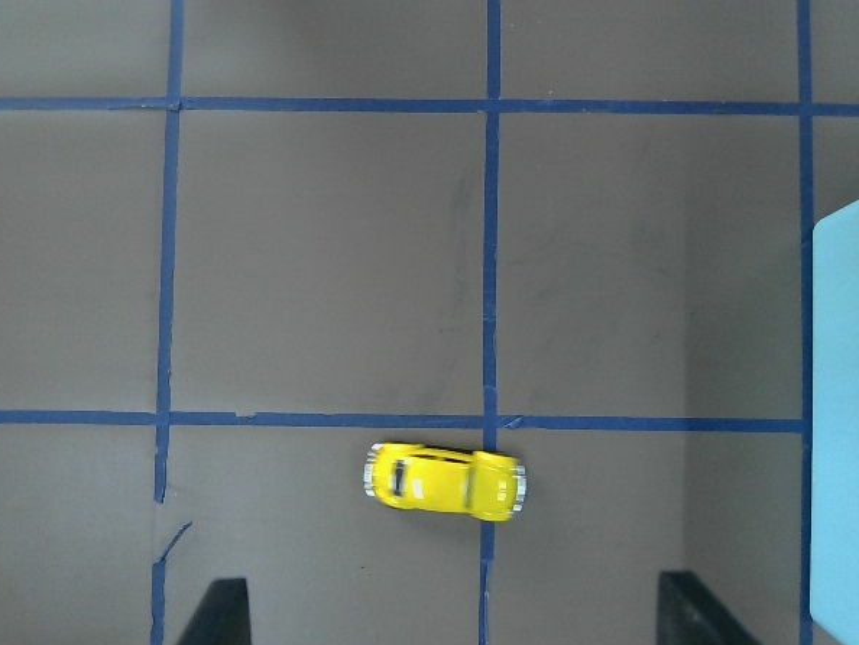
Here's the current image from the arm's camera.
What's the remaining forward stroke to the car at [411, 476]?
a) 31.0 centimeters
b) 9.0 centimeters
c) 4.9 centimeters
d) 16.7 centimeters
a) 31.0 centimeters

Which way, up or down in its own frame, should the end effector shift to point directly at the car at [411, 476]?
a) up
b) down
b) down

